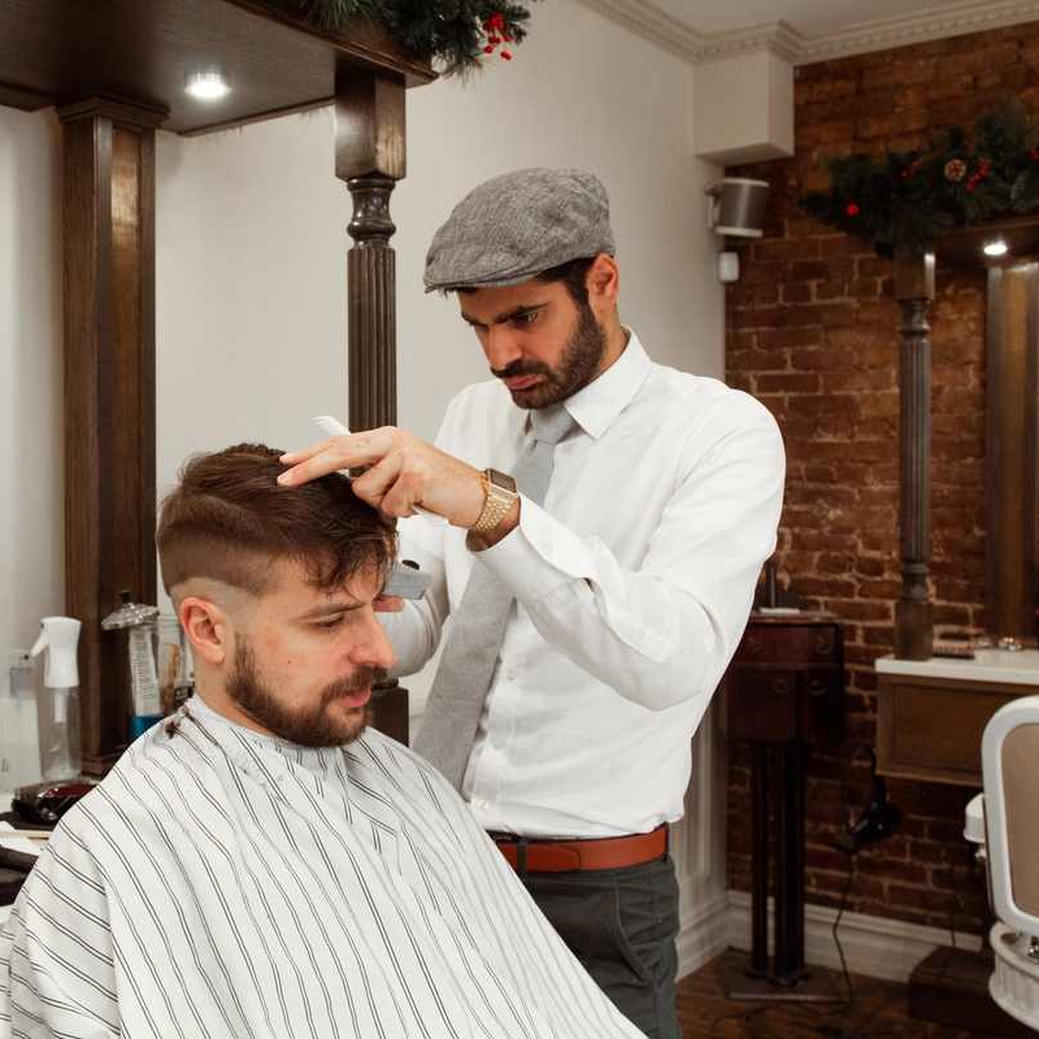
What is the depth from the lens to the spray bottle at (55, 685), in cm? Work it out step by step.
Edge pixels: (54, 615), (53, 781)
Actual size across the view ≈ 27.8 cm
Size in pixels = √((54 - 53)² + (781 - 615)²) = 166 px
Focal length ≈ 1350 px
Depth = focal length × actual size / size in pixels = 1350 × 27.8 / 166 = 226.1 cm
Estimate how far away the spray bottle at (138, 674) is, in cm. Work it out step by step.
Edge pixels: (126, 593), (134, 739)
Actual size across the view ≈ 24.9 cm
Size in pixels = √((134 - 126)² + (739 - 593)²) = 146 px
Depth = focal length × actual size / size in pixels = 1350 × 24.9 / 146 = 230.2 cm
